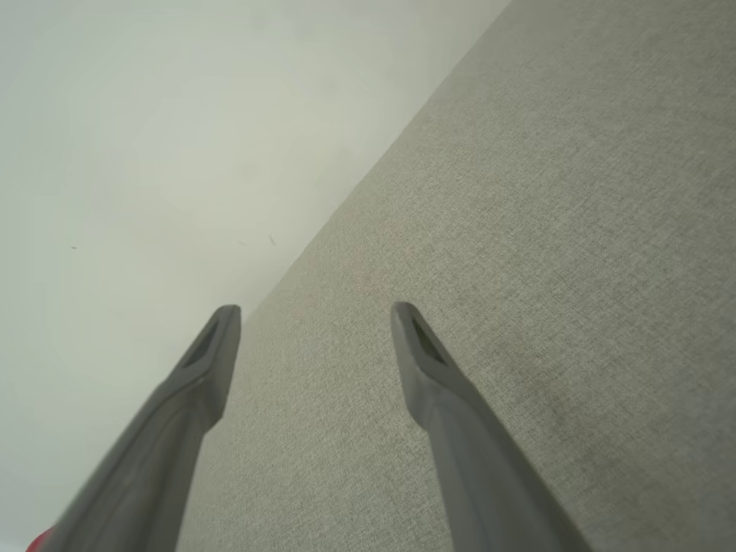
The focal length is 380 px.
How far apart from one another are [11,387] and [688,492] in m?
0.949

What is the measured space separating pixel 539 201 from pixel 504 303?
62 mm

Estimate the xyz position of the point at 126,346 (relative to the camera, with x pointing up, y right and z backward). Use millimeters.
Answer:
(-128, -445, -642)

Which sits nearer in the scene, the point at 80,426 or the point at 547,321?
the point at 547,321

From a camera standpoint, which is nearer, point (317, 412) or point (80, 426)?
point (317, 412)

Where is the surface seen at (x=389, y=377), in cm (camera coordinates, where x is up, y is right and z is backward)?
(-6.0, 1.3, -22.0)

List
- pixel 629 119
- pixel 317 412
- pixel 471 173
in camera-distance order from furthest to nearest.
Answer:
pixel 471 173, pixel 317 412, pixel 629 119

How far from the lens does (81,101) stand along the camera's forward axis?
473 millimetres

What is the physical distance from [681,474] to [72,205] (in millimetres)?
698

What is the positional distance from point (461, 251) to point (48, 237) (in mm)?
630

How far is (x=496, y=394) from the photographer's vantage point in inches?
6.75

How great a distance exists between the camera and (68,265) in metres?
0.559

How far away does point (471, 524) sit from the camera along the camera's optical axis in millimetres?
60

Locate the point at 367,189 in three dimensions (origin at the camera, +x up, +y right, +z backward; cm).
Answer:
(8.9, -0.1, -39.8)

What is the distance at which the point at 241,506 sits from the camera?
255 mm

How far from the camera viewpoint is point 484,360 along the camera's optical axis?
0.602 ft

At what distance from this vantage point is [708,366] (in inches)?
5.05

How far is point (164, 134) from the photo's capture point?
51.5cm

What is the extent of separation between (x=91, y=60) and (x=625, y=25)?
565 millimetres

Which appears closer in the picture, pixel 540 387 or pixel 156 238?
pixel 540 387

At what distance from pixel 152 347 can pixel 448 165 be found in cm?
62.2

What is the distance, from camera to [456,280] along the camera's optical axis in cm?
22.3

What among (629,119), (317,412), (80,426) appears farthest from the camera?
(80,426)
